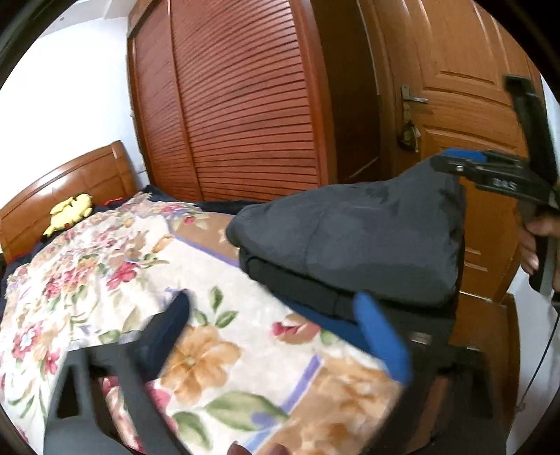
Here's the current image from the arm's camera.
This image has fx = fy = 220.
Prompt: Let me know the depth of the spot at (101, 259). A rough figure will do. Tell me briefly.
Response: Roughly 64 cm from the viewpoint.

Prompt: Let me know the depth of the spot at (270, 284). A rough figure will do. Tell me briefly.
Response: Roughly 32 cm from the viewpoint.

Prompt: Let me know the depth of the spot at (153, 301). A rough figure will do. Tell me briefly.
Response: Roughly 42 cm from the viewpoint.

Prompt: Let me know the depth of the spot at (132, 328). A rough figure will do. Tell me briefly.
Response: Roughly 36 cm from the viewpoint.

